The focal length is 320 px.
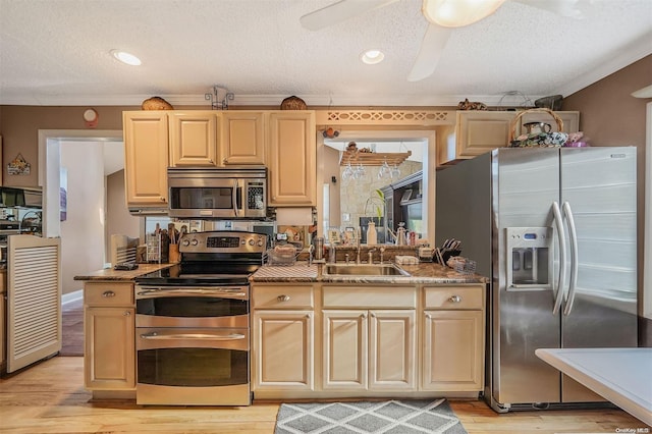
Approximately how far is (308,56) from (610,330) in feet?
9.04

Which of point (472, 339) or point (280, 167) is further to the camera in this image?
point (280, 167)

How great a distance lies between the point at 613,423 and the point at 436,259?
1493 mm

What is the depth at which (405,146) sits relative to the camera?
3824 millimetres

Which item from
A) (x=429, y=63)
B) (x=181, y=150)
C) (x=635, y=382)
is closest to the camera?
(x=635, y=382)

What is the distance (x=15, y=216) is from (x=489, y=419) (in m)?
4.07

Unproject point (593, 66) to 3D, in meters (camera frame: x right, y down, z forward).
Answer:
(2.02, -1.14, 2.41)

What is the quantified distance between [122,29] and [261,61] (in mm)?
856

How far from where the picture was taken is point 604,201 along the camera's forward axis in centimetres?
206

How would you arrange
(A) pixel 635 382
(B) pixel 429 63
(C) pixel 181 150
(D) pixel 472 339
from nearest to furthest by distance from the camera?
1. (A) pixel 635 382
2. (B) pixel 429 63
3. (D) pixel 472 339
4. (C) pixel 181 150

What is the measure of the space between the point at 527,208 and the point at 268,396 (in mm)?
2180

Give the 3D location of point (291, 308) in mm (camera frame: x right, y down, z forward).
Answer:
(-237, 632, 2209)

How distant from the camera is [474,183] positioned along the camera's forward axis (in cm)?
237

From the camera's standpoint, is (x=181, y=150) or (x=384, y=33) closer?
(x=384, y=33)

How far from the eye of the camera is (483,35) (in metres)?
2.00

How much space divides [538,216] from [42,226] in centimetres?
413

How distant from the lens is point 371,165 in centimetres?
368

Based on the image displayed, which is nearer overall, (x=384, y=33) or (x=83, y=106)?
(x=384, y=33)

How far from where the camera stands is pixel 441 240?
116 inches

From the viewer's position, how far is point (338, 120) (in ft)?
9.23

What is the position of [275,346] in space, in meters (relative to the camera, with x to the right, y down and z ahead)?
(-0.35, 0.90, 2.21)

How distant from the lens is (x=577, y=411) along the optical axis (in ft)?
7.09

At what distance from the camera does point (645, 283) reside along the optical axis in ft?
7.14
